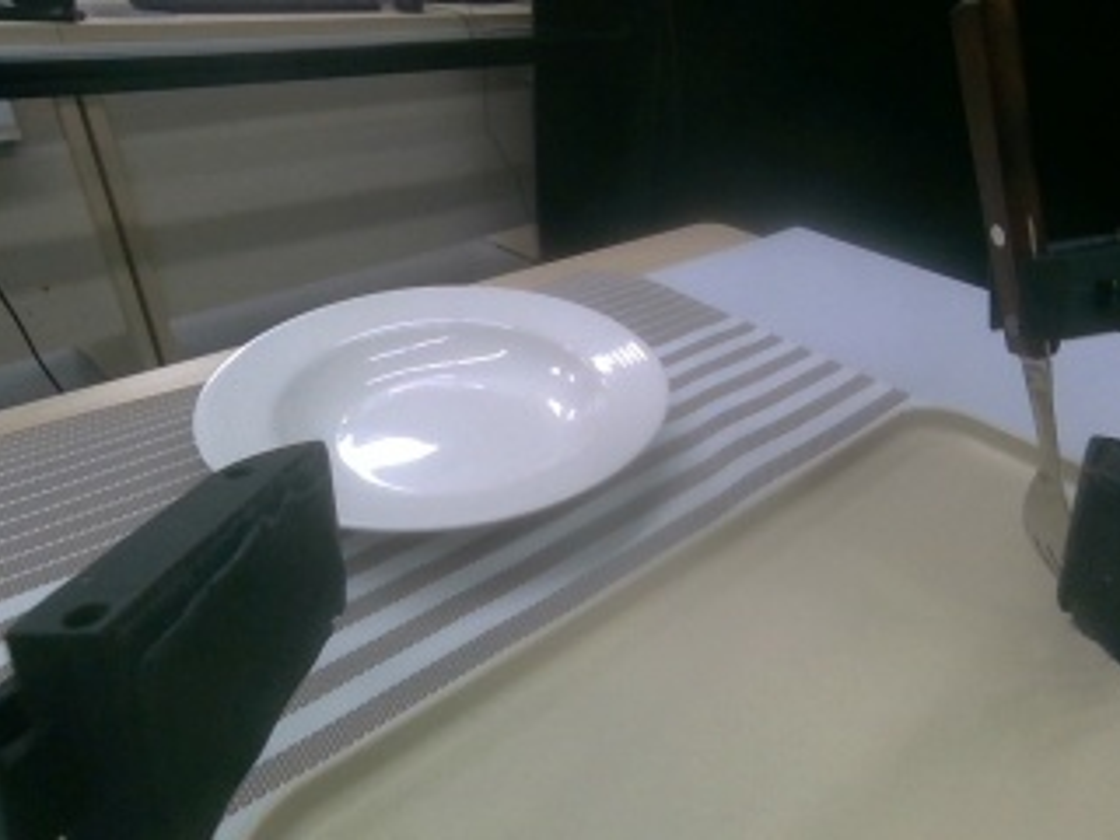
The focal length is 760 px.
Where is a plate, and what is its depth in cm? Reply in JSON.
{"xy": [481, 393], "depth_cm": 40.4}
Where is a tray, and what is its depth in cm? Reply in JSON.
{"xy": [838, 680], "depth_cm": 26.4}
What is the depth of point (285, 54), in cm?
99.6
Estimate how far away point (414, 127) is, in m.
1.576
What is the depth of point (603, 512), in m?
0.336
